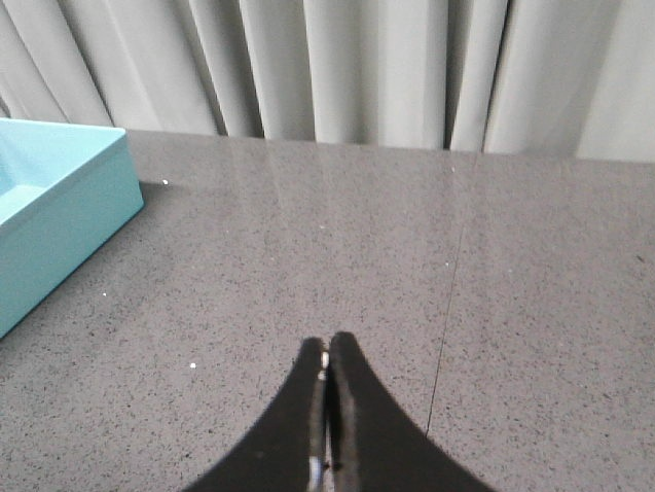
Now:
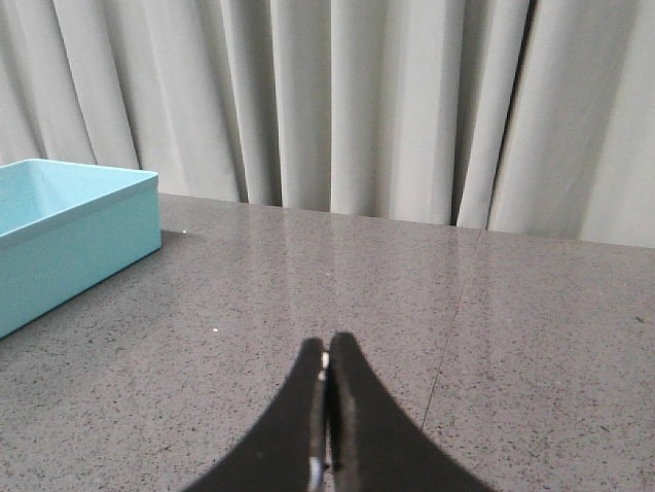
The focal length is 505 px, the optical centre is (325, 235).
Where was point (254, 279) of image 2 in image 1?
[247, 240]
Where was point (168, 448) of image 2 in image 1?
[188, 455]
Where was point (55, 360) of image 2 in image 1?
[60, 360]
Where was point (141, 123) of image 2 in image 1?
[95, 52]
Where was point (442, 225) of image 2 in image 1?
[436, 151]
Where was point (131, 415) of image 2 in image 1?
[146, 420]
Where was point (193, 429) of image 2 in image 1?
[210, 431]
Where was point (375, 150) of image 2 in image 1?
[360, 71]
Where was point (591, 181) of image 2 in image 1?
[594, 93]
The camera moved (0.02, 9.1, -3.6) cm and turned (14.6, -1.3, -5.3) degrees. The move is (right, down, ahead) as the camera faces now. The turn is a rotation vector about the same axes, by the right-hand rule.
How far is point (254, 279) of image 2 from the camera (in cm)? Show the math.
Match in image 1: (247, 240)
Lens distortion: small
Corrected for the turn = (247, 240) rotated by (-14.6, 1.3, 5.3) degrees = (250, 364)
Disparity in y = 364 - 279 = 85 px
Pixels from centre = 364 - 235 = 129 px
Depth = (focal length * move down - pixels from centre * move ahead) / disparity = (505 * 9.1 - 129 * (-3.6)) / 85 = (4595.5 - (-464.4)) / 85 = 5059.9 / 85 = 59.5 cm
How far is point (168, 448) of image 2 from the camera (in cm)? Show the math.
Match in image 1: (188, 455)
Lens distortion: small
Corrected for the turn = (188, 455) rotated by (-14.6, 1.3, 5.3) degrees = (150, 612)
Disparity in y = 612 - 448 = 164 px
Pixels from centre = 612 - 235 = 377 px
Depth = (focal length * move down - pixels from centre * move ahead) / disparity = (505 * 9.1 - 377 * (-3.6)) / 164 = (4595.5 - (-1357.2)) / 164 = 5952.7 / 164 = 36.3 cm
